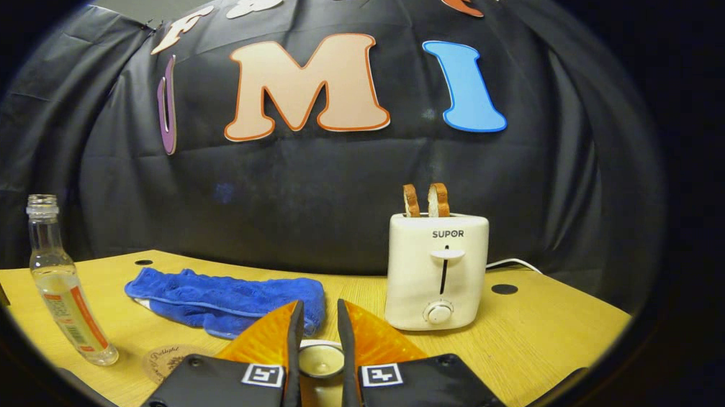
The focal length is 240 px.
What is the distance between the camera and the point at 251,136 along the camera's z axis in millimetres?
483

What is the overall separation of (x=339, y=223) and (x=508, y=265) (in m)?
0.467

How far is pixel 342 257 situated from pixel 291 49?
64.1cm

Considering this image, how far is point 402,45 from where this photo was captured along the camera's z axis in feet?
1.545

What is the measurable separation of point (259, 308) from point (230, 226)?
35.7 centimetres

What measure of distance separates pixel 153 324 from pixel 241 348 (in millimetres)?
306

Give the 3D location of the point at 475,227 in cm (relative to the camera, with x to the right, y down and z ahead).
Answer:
(13.6, 3.1, 25.0)

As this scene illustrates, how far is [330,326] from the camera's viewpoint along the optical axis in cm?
29.5

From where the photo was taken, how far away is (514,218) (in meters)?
0.476

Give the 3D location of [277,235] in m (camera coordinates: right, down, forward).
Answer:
(-0.209, 0.092, 0.537)

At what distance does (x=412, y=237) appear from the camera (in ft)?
0.884

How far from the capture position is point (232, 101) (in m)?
0.478

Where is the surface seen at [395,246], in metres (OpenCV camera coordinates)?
(0.044, 0.062, 0.288)

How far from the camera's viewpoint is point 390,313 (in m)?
0.283

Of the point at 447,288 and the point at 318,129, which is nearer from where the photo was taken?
the point at 447,288

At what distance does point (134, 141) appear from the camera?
509 millimetres

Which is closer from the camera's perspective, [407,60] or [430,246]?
[430,246]

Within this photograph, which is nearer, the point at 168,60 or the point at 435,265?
the point at 435,265

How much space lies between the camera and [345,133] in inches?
19.26

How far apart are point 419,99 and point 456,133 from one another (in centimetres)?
12.2

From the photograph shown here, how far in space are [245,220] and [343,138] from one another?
0.340 m
